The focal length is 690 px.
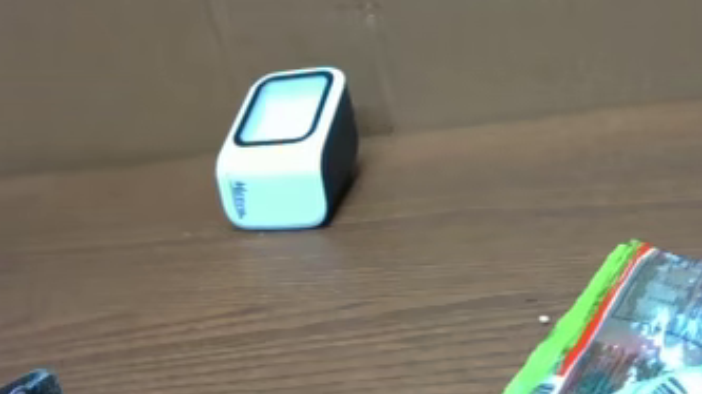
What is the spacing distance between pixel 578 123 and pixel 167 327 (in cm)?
37.6

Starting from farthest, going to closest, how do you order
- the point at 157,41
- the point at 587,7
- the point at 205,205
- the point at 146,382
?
the point at 157,41, the point at 205,205, the point at 587,7, the point at 146,382

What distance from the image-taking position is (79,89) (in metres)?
0.74

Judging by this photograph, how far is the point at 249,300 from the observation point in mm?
470

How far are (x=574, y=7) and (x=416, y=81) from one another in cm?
15.7

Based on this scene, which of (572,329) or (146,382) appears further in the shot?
(146,382)

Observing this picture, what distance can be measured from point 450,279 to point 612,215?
0.399 feet

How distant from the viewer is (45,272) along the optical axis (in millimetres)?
576

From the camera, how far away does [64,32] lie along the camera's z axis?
2.316 ft

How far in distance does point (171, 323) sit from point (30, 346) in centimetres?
10.2

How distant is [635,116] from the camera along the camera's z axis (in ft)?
1.88

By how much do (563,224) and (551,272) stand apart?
5.6 centimetres

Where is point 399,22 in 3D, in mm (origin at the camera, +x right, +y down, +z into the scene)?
(45, -159, 613)

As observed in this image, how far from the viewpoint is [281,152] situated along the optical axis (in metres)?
0.53

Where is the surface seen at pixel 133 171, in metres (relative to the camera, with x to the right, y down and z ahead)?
(-0.227, -0.028, 0.734)

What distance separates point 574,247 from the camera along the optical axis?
43.4 centimetres

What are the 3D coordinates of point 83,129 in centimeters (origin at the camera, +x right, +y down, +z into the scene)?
(-29.2, -7.5, 76.3)

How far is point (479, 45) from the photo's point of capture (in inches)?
23.87

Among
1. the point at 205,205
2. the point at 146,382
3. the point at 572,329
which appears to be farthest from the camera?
the point at 205,205

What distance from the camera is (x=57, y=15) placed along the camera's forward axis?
0.70m

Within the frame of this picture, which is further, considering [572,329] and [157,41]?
[157,41]

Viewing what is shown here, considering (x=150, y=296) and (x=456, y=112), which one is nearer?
(x=150, y=296)

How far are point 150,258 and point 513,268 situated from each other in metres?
0.29
